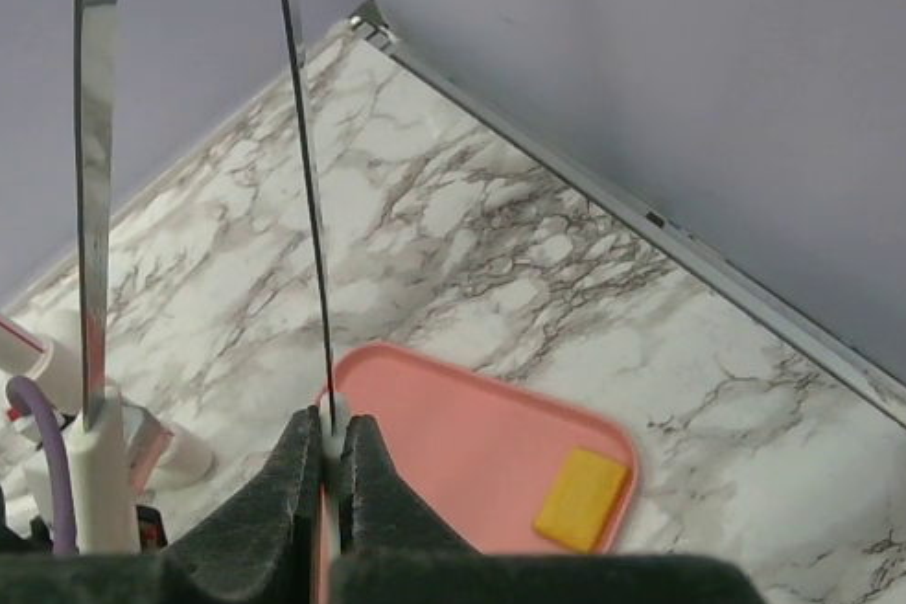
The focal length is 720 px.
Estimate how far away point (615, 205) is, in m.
0.52
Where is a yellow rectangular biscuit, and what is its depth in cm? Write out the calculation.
Position in the image: (584, 494)
Edge pixels: (560, 542), (604, 457)
Size in pixels = √((604 − 560)² + (542 − 457)²) = 96 px
Physical size ≈ 5.5 cm
Distance = focal length × physical size / size in pixels = 720 × 5.5 / 96 = 41.2 cm
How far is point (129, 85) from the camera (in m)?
0.68
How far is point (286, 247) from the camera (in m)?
0.62
